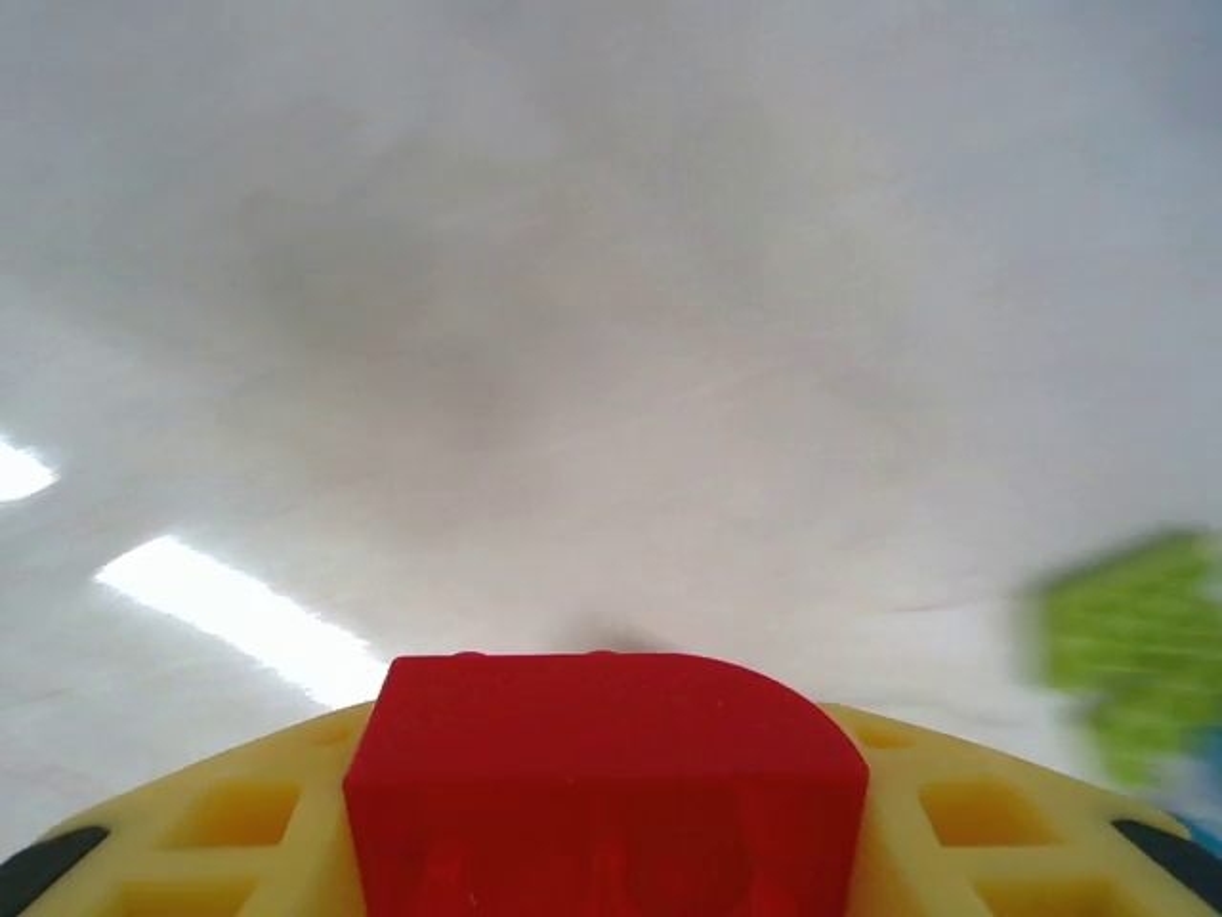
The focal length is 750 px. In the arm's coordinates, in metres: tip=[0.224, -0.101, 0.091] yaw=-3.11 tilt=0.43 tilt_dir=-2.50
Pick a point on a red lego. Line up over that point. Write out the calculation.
Red lego: pixel (602, 774)
Where the gripper would land: (606, 744)
Error right in the image ≈ -0.010 m
Error up in the image ≈ 0.014 m (measured parallel to the ground, though from here the point appears below the landing spot)
Image right, in the arm's axes = (cos(yaw), sin(yaw)) = (cos(-3.11), sin(-3.11)) = (-1.000, -0.032)
Image up, in the arm's axes = (-sin(yaw), cos(yaw)) = (0.032, -1.000)
Move = error right × image right + error up × image up = -0.010 × (-1.000, -0.032) + 0.014 × (0.032, -1.000) = (0.010, -0.014) m
Target = tip + move = (0.224, -0.101) + (0.010, -0.014) = (0.234, -0.115) m
Length of the move = √(0.010² + (-0.014)²) = 0.017 m
Lined up to begin with (within 0.02 m)? 0.017 < 0.02, so yes
